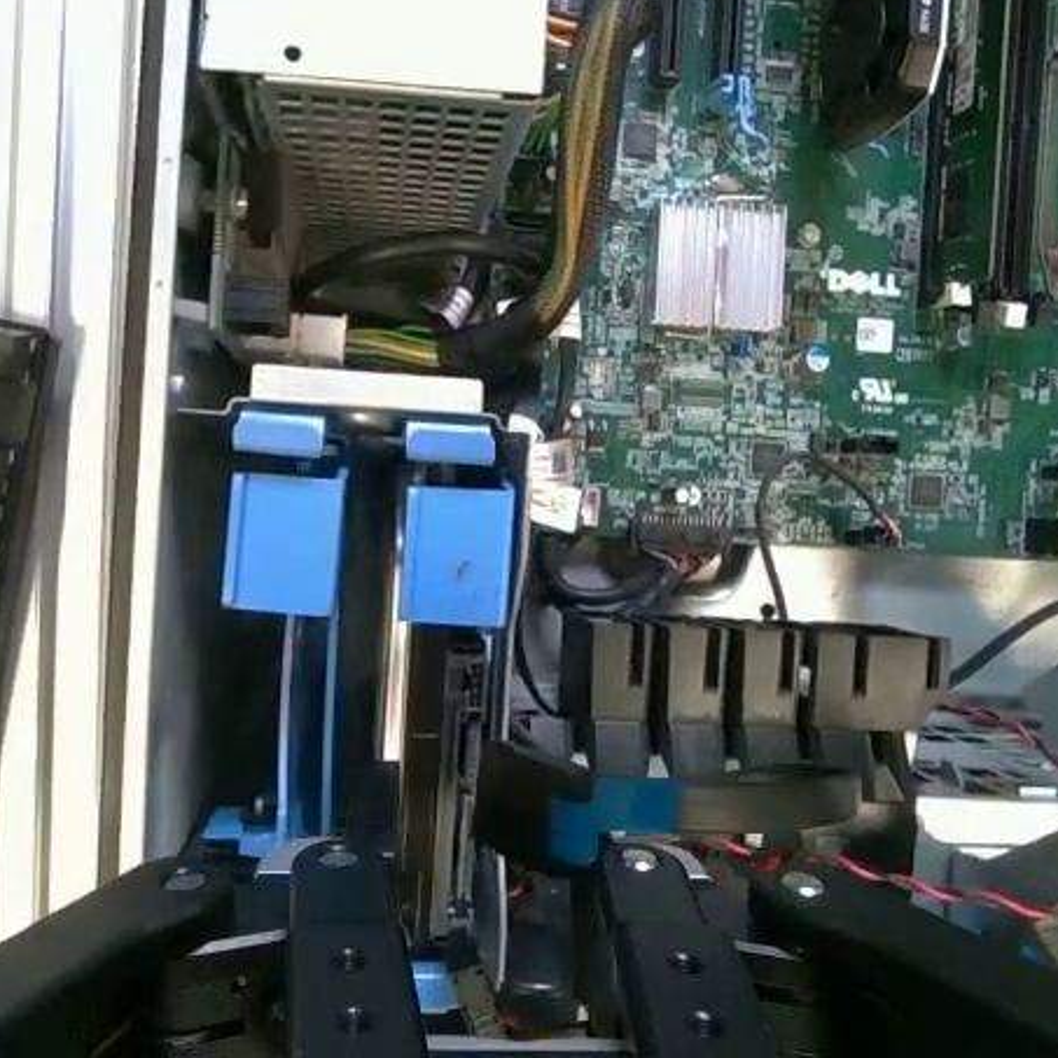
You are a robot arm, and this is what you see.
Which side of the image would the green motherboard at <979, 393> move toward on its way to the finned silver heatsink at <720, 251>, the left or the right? Left
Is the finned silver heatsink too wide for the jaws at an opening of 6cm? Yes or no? No
